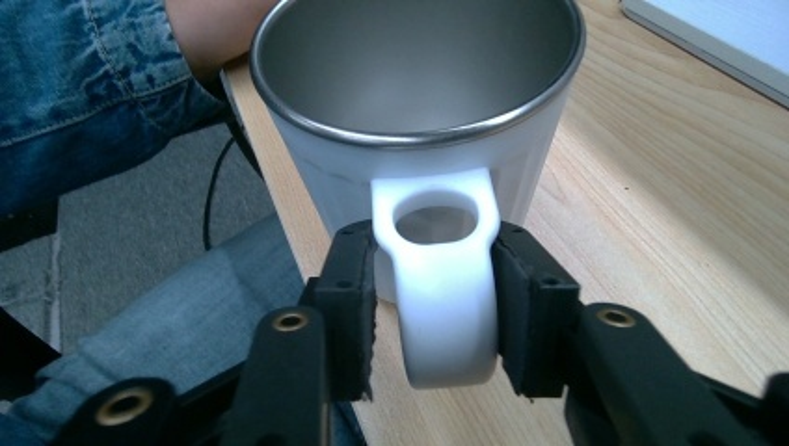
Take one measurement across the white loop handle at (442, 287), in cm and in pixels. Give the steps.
Physical span ≈ 3.9 cm
Edges: (432, 177), (452, 384)
Span in pixels = sqrt((452 - 432)^2 + (384 - 177)^2) = 208 px
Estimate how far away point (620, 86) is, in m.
0.231
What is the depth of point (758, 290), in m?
0.159
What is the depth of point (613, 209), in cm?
18.6
